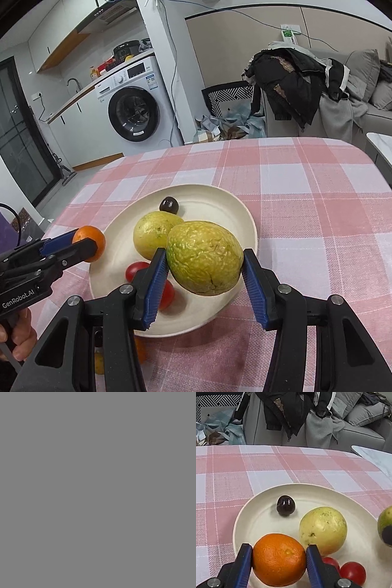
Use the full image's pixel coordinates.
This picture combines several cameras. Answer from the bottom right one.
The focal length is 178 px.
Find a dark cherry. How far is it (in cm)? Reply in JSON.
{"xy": [286, 505], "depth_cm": 22.7}
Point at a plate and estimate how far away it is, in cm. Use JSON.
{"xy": [385, 576], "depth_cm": 16.8}
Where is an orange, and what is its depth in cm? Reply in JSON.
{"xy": [279, 560], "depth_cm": 10.9}
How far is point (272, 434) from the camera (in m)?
1.009
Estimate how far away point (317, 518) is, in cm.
17.2
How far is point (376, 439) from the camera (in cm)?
126.8
